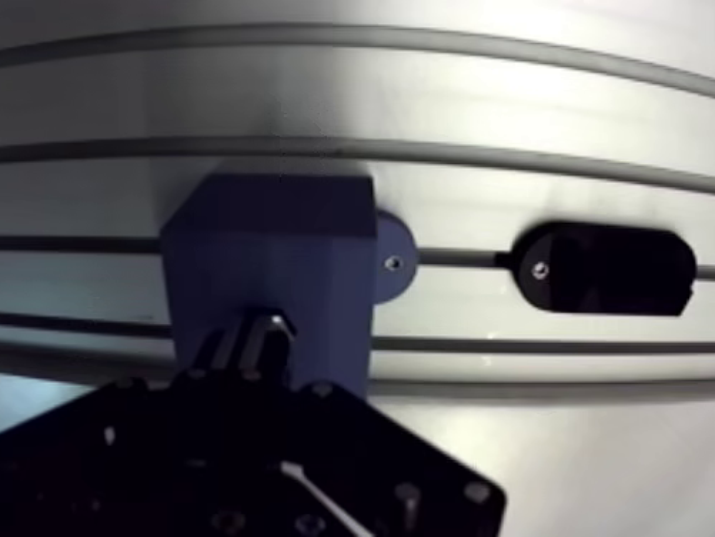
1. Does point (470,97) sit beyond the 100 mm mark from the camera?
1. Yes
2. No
1.
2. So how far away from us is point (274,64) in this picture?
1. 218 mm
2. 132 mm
1.
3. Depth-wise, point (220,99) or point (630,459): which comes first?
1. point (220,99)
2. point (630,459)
1.
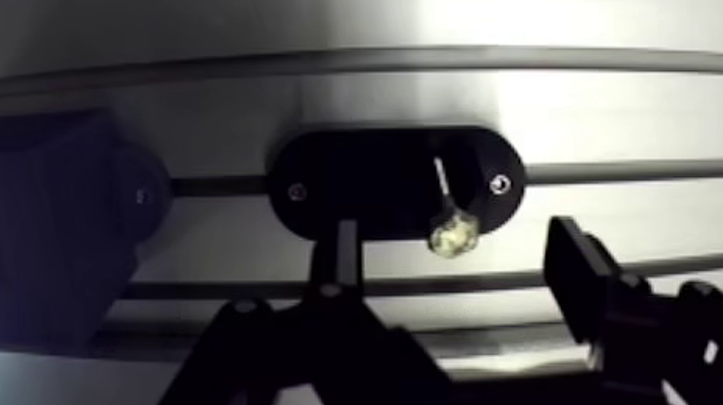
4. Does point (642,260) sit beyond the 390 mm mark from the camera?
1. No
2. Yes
1.
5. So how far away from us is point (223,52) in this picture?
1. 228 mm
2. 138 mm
1.
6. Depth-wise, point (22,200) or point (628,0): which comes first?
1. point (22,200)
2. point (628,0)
1.
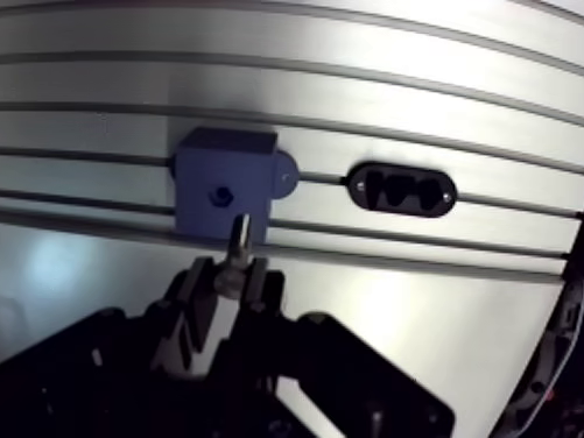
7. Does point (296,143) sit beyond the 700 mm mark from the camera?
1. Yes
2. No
2.
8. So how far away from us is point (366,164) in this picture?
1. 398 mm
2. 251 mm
1.
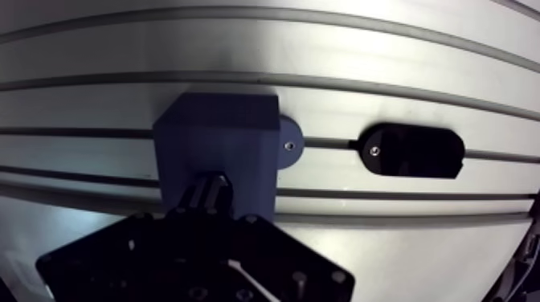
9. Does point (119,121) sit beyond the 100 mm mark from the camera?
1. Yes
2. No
1.
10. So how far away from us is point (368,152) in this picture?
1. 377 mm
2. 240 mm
2.
